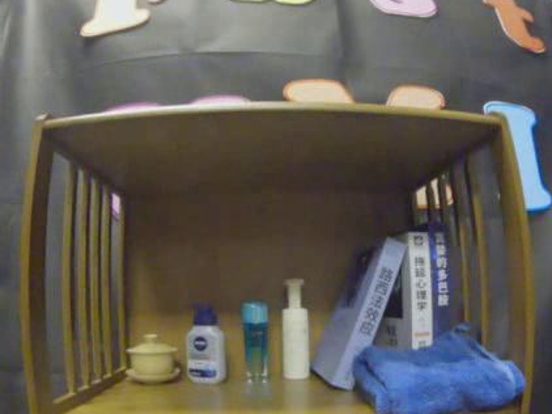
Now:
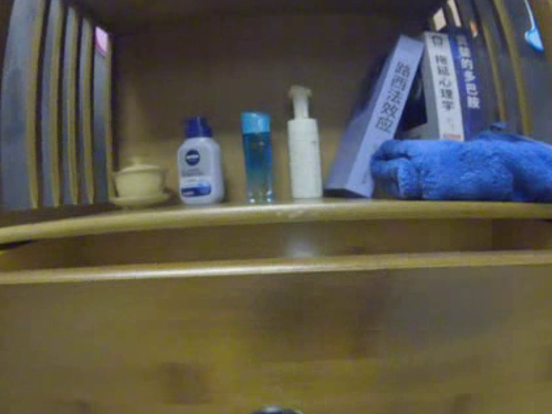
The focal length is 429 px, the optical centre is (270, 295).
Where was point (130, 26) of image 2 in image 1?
[140, 191]
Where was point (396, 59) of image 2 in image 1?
[381, 264]
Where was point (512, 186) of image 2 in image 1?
[462, 406]
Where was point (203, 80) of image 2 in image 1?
[207, 257]
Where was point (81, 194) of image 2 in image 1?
[103, 368]
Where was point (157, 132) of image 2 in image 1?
[166, 306]
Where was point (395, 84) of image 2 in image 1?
[379, 289]
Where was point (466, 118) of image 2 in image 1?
[435, 316]
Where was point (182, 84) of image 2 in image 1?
[188, 259]
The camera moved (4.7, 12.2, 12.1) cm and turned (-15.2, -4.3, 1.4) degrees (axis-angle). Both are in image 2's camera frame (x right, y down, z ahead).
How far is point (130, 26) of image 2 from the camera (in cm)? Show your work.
Match in image 1: (140, 191)
Lens distortion: too large to triangulate
Estimated depth ≈ 54.6 cm
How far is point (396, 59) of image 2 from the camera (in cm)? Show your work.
Match in image 1: (381, 264)
Lens distortion: too large to triangulate
Estimated depth ≈ 44.0 cm
